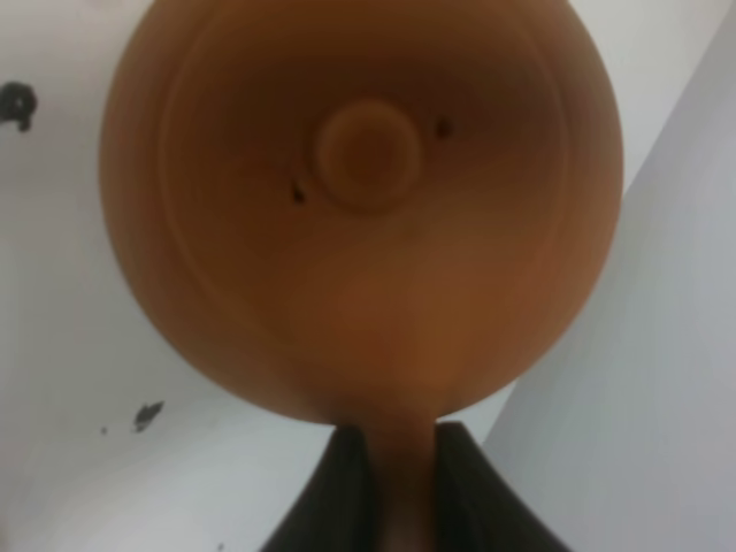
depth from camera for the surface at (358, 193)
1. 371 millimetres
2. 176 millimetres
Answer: 2
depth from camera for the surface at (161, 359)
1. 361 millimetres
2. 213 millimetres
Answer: 2
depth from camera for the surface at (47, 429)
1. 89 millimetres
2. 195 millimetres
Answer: 2
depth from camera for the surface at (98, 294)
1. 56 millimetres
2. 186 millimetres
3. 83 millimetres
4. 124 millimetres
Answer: 2
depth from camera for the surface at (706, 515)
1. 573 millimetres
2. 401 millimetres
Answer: 2
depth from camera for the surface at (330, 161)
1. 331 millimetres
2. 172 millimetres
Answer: 2
